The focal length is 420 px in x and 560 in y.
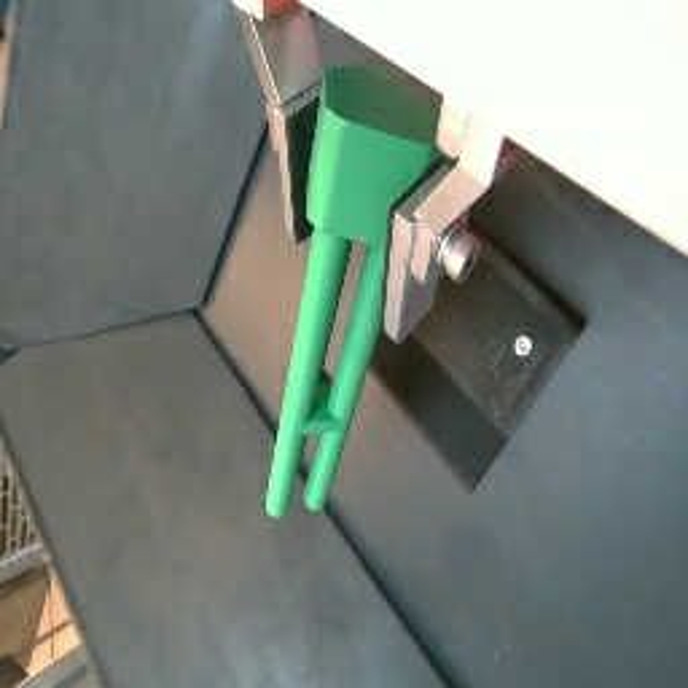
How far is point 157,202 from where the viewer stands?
1.331 feet

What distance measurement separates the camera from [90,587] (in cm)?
36.3

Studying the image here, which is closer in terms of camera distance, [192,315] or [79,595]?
[79,595]

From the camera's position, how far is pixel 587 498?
27.1 centimetres

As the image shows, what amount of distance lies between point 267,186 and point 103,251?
0.177m

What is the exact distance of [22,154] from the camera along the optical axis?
1.246 feet

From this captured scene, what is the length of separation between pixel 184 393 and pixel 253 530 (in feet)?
0.429

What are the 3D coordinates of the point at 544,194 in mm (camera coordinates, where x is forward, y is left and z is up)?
(272, -136, 73)

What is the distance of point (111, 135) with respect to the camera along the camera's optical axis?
0.379 meters

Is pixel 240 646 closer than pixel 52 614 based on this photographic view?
Yes

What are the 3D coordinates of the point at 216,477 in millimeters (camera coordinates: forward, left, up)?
(393, 113, -94)

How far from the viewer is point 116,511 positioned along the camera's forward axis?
1.266 feet

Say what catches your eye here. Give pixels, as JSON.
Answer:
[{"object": "green peg", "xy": [329, 323]}]

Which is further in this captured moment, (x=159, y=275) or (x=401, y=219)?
(x=159, y=275)

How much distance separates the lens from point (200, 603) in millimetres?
354

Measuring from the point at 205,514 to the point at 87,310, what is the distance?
0.216 m

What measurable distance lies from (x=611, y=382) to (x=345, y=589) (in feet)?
0.765

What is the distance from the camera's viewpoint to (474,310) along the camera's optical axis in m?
0.294
